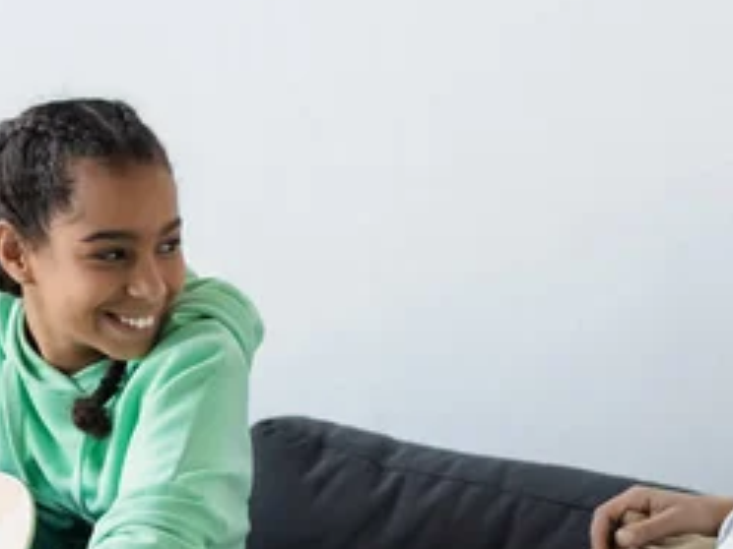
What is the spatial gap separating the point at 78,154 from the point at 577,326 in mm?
696

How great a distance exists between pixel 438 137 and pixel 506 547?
53cm

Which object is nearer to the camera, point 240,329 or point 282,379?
point 240,329

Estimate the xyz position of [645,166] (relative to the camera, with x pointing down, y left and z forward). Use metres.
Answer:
(-0.11, -0.30, 2.60)

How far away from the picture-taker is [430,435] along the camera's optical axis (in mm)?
2813

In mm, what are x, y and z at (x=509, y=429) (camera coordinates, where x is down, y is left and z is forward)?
(176, -162, 2750)

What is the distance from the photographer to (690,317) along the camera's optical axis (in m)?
2.60

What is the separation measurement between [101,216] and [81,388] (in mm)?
186

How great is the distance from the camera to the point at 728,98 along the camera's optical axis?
8.35 ft

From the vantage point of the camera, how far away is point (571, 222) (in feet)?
8.73

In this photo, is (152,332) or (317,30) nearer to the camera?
(152,332)

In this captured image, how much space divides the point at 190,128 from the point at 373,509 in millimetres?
620

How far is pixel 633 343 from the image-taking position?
8.67 feet

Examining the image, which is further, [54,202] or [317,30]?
[317,30]

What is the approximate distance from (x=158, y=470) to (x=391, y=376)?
692 mm

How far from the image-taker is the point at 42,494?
233 centimetres

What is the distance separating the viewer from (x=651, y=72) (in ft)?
8.48

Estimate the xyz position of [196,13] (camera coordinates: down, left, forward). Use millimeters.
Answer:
(-313, 204, 2900)

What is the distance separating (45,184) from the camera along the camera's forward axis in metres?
2.24

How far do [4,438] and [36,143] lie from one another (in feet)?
0.98

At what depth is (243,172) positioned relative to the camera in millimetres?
2887
